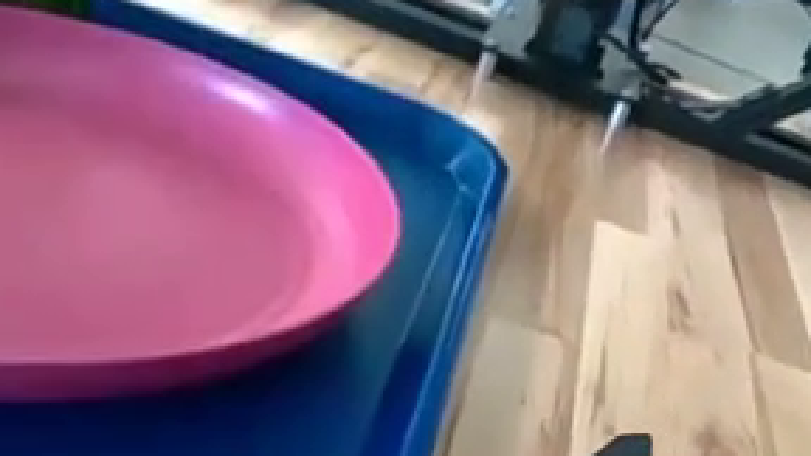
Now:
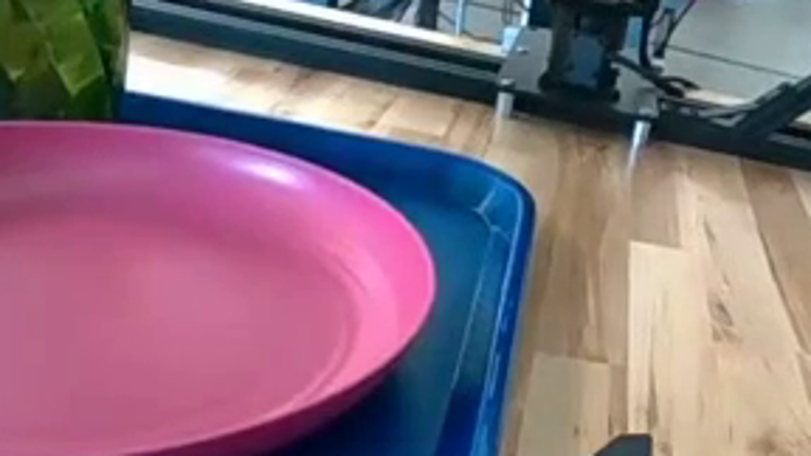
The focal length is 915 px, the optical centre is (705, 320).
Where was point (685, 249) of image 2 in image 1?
[650, 235]
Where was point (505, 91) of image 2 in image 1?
[489, 51]
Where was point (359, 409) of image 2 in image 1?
[306, 349]
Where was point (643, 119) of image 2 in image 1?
[624, 101]
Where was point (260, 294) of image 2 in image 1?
[215, 218]
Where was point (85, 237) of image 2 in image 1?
[36, 134]
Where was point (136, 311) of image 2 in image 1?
[82, 217]
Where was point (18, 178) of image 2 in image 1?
out of view
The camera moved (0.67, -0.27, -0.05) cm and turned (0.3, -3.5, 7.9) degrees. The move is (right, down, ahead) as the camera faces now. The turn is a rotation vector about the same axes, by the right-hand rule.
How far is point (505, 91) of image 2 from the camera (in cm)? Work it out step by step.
In image 1: (489, 51)
Lens distortion: small
Corrected for the turn = (489, 51) rotated by (-0.3, 3.5, -7.9) degrees = (513, 88)
Disparity in x = 513 - 505 = 8 px, too small to triangulate
Depth ~ 70.4 cm
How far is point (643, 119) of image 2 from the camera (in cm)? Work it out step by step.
In image 1: (624, 101)
Lens distortion: small
Corrected for the turn = (624, 101) rotated by (-0.3, 3.5, -7.9) degrees = (651, 116)
Disparity in x = 651 - 643 = 8 px, too small to triangulate
Depth ~ 71.8 cm
